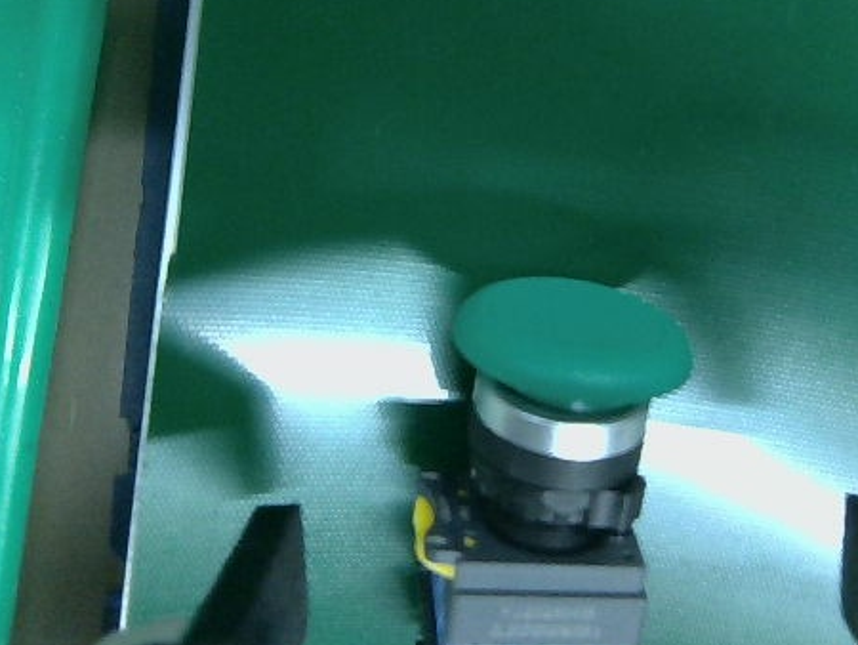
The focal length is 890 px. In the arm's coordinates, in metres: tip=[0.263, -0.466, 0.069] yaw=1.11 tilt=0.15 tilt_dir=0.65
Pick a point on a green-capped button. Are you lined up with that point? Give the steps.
Green-capped button: pixel (576, 344)
Going straight down, the gripper lands at: (567, 522)
Gap right in the picture ≈ 0.000 m
Gap up in the picture ≈ 0.038 m
Picture right, in the arm's axes = (cos(yaw), sin(yaw)) = (cos(1.11), sin(1.11)) = (0.445, 0.896)
Picture up, in the arm's axes = (-sin(yaw), cos(yaw)) = (-0.896, 0.445)
Move = gap right * picture right + gap up * picture up = 0.000 * (0.445, 0.896) + 0.038 * (-0.896, 0.445) = (-0.034, 0.017) m
Target = tip + move = (0.263, -0.466) + (-0.034, 0.017) = (0.229, -0.449) m
Distance to move = sqrt((-0.034)^2 + 0.017^2) = 0.038 m
Lined up (within 0.02 m)? 0.038 >= 0.02, so no
